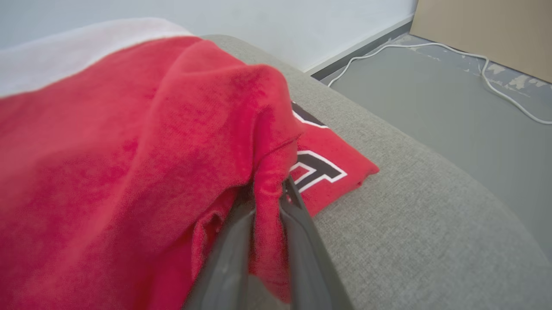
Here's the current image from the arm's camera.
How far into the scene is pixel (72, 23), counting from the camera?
~0.340 m
